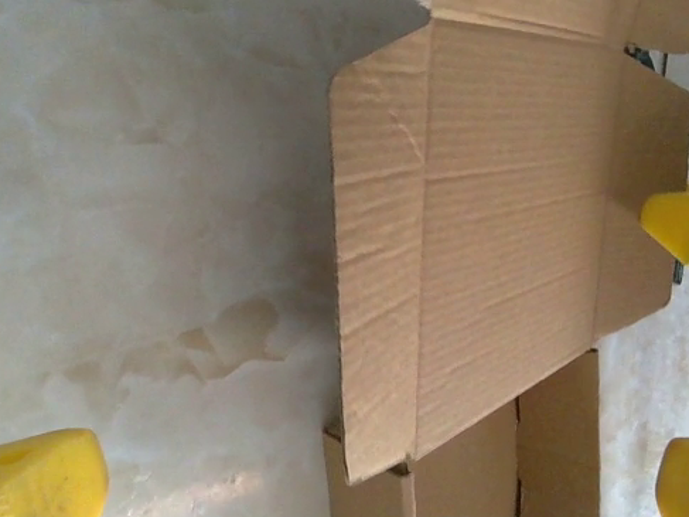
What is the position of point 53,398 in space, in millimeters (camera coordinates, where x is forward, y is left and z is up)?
(170, 87, -42)

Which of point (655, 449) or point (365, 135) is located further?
point (655, 449)

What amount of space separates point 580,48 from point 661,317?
0.372m

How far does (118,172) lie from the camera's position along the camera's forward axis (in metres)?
0.177

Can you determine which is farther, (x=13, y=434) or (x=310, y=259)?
(x=310, y=259)

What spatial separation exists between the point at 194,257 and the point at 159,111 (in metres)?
0.049

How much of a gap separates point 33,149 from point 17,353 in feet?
0.191

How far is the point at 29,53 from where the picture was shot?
159 millimetres

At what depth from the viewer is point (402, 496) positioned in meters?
0.203

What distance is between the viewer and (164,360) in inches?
7.55

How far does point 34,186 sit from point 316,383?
128 millimetres

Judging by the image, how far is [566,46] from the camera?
0.693ft

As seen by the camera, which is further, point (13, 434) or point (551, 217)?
point (551, 217)

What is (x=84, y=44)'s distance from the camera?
0.550 ft

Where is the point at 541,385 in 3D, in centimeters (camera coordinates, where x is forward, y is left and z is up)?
(32.0, -11.6, -7.5)

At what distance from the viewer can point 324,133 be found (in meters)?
0.228

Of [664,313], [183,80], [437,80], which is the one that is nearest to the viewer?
[437,80]

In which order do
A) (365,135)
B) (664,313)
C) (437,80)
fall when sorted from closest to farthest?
(365,135)
(437,80)
(664,313)

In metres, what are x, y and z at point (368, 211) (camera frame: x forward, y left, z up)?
(0.152, -0.007, 0.013)

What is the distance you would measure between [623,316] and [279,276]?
19.0cm

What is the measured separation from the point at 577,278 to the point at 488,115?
4.41 inches

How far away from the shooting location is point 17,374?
164mm

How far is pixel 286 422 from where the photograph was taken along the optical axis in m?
0.227
